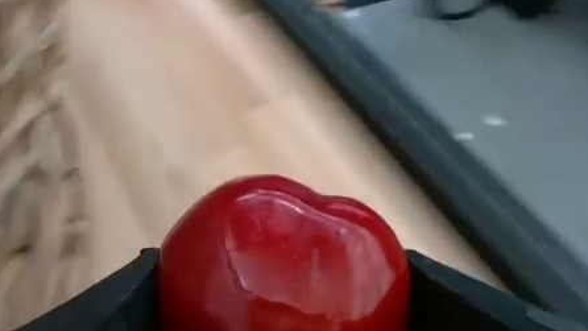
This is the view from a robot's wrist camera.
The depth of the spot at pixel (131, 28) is 25.7 centimetres.
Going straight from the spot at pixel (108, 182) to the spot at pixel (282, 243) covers 13.4 centimetres.
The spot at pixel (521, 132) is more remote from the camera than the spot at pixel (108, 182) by 145.2 centimetres.
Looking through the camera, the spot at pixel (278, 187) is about 9.5 centimetres away.
